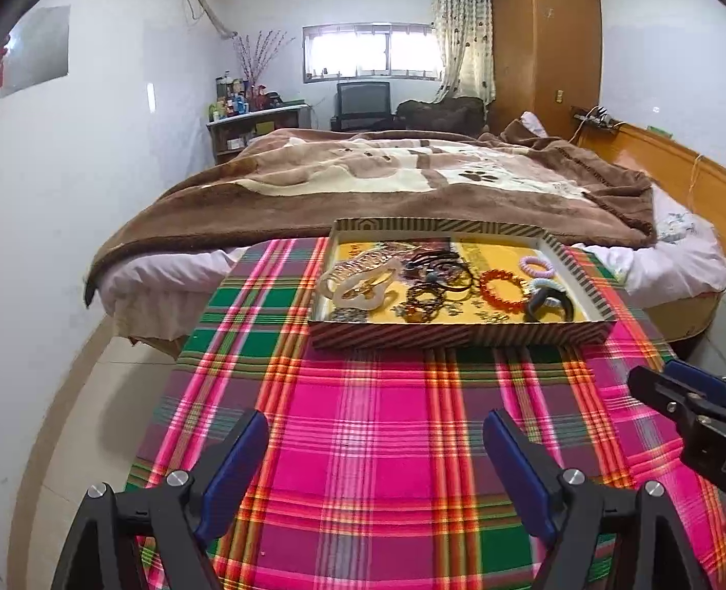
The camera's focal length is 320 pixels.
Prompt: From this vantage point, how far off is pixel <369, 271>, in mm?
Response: 313 millimetres

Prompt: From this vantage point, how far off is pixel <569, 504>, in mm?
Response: 55 millimetres

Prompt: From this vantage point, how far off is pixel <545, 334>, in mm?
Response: 268 millimetres

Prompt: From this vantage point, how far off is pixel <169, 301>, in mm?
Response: 524 millimetres

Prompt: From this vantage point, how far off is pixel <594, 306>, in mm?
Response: 301 millimetres

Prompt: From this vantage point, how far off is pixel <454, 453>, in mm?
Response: 201 millimetres

